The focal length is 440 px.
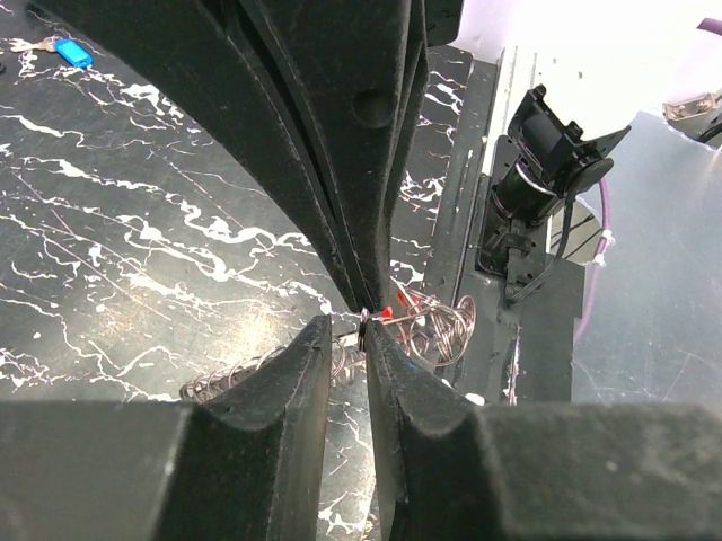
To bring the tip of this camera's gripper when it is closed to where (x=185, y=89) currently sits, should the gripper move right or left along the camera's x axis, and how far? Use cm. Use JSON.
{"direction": "left", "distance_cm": 2.7}

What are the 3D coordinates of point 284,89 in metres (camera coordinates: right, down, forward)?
(-0.012, -0.033, 0.079)

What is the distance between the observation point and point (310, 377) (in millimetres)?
92

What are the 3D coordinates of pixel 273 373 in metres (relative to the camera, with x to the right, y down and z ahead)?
(-0.017, 0.021, 0.093)

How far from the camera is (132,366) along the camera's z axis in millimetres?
347

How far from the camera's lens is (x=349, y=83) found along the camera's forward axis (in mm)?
76

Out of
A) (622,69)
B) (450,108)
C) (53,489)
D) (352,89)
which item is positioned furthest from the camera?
(450,108)

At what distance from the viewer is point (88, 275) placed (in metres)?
0.38

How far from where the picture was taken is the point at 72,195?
1.345 feet

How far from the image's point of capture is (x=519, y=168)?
0.43 metres

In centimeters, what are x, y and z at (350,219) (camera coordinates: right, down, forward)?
(-0.1, -1.3, 10.8)

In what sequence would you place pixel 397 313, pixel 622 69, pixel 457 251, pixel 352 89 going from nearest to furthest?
pixel 352 89 < pixel 622 69 < pixel 397 313 < pixel 457 251

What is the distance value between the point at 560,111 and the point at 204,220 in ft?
1.06

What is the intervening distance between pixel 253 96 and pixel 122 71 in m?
0.52

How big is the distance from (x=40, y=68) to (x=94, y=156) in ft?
0.47

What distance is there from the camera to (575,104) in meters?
0.33

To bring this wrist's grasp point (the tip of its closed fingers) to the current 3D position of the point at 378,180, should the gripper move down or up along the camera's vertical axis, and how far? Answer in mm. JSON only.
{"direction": "up", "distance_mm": 39}

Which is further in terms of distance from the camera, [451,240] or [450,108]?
[450,108]

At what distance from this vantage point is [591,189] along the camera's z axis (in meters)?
0.52

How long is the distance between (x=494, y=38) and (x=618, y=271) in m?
0.37

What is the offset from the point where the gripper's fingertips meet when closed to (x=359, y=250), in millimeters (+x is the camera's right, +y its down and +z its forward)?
(4, -24, -31)

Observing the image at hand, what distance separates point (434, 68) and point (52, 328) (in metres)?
0.53

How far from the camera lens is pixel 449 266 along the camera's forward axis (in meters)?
0.45

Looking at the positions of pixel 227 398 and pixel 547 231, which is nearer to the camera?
pixel 227 398

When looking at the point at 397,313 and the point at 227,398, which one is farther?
the point at 397,313

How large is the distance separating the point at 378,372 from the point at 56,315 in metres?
0.36

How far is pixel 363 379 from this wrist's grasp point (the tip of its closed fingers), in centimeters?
23.5
